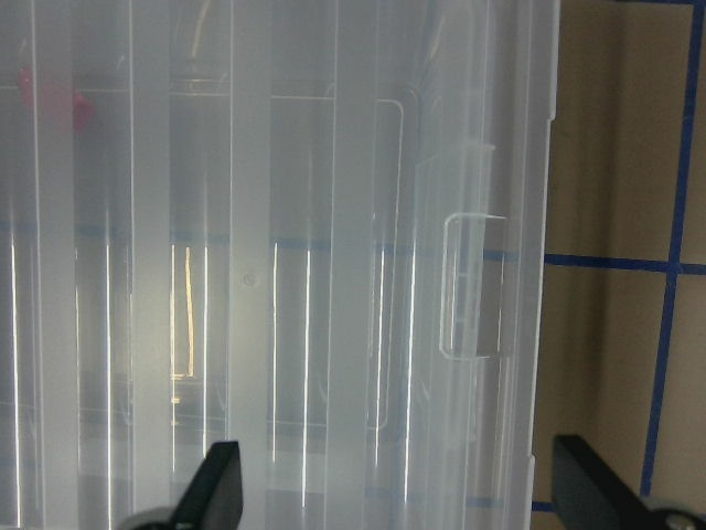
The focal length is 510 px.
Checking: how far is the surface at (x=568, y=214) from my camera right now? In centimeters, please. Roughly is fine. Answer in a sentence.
Relative to the camera, the surface at (x=568, y=214) sits at a depth of 47 cm.
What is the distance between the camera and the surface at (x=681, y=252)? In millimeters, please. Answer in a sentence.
The surface at (x=681, y=252) is at a depth of 466 mm.
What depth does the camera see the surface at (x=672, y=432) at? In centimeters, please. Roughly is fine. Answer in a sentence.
Measured from the camera, the surface at (x=672, y=432) is 48 cm away.
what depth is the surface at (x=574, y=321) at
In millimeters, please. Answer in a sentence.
The z-distance from the camera to the surface at (x=574, y=321) is 477 mm.
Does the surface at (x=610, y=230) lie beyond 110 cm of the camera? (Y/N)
N.
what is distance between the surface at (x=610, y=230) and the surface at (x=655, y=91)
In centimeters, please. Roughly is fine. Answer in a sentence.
The direct distance between the surface at (x=610, y=230) and the surface at (x=655, y=91) works out to 13 cm.
